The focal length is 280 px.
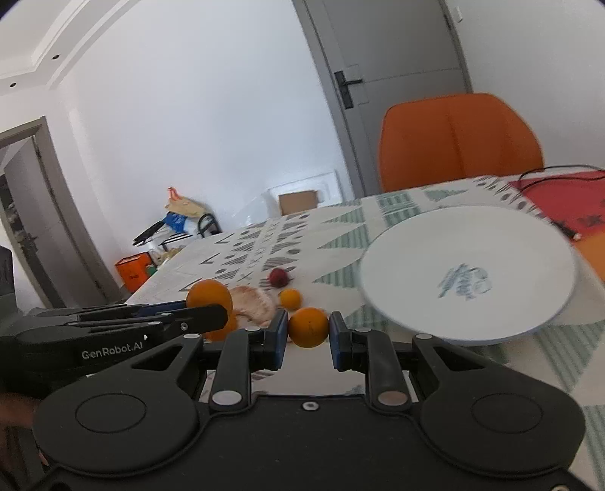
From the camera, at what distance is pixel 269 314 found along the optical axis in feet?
0.93

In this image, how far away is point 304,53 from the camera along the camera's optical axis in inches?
52.98

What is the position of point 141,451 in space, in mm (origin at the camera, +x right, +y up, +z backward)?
(-31, -37, -34)

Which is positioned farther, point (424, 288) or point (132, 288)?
point (132, 288)

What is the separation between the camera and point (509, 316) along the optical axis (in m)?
0.18

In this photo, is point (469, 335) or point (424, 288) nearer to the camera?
point (469, 335)

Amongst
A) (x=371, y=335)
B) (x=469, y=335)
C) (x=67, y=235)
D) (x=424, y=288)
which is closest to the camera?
(x=371, y=335)

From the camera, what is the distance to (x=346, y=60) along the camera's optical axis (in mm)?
1332

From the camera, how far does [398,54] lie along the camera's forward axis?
1.26 metres

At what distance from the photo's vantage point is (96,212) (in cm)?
207.7

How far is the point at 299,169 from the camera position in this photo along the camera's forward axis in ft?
5.58

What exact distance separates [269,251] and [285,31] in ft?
5.05

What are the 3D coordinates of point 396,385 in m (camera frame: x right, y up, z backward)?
(0.021, -0.033, -0.061)

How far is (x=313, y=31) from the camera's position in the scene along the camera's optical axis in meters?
1.26

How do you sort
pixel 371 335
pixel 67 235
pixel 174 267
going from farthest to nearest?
pixel 67 235 → pixel 174 267 → pixel 371 335

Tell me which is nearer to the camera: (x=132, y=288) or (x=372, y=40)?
(x=372, y=40)

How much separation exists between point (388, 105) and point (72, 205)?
2704 millimetres

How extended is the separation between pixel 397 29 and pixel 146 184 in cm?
206.0

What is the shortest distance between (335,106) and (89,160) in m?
2.17

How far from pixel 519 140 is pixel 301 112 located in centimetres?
126.1

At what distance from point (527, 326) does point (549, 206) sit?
29.3 centimetres

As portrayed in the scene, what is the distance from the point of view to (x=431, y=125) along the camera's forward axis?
2.145 feet

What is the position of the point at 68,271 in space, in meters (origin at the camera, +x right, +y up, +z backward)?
(-2.574, -0.232, -2.170)
